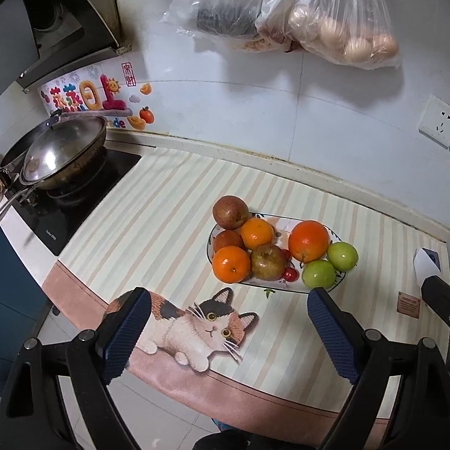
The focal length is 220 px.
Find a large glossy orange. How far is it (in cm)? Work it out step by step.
Pixel: (309, 236)
Edges: (308, 220), (308, 262)
Span in the image = 262 - 220 = 42 px
True span ≈ 7.4 cm
Distance from the camera = focal length × true span / span in the image = 220 × 7.4 / 42 = 38.8 cm
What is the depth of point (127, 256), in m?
0.442
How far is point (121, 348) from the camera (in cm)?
7.5
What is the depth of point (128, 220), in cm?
49.6
